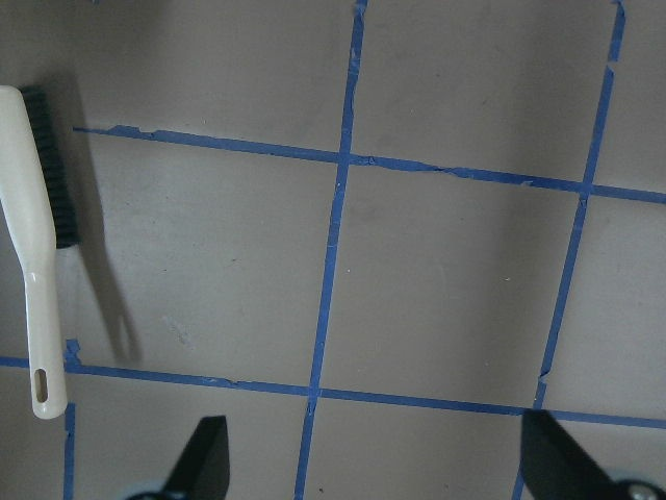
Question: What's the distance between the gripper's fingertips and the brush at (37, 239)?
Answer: 371mm

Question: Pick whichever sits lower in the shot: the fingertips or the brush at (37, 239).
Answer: the fingertips

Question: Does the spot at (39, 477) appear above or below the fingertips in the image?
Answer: below

